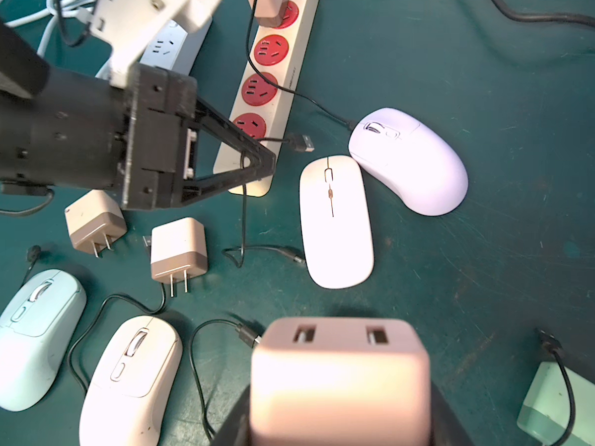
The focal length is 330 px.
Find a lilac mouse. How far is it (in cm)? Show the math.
Position in the image: (413, 165)
Opposite edges: (362, 119), (460, 203)
Span in pixels = √((460 - 362)² + (203 - 119)²) = 129 px
Physical span ≈ 11.2 cm
Distance from the camera = focal length · physical span / span in pixels = 330 · 11.2 / 129 = 28.7 cm
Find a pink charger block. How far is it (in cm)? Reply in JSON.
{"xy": [341, 381], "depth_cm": 7.1}
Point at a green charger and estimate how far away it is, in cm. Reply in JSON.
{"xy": [561, 416], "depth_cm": 21.1}
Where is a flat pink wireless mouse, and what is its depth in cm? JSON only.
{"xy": [334, 227], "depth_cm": 28.0}
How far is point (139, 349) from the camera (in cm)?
26.5
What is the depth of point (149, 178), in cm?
17.5
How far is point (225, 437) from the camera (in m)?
0.08
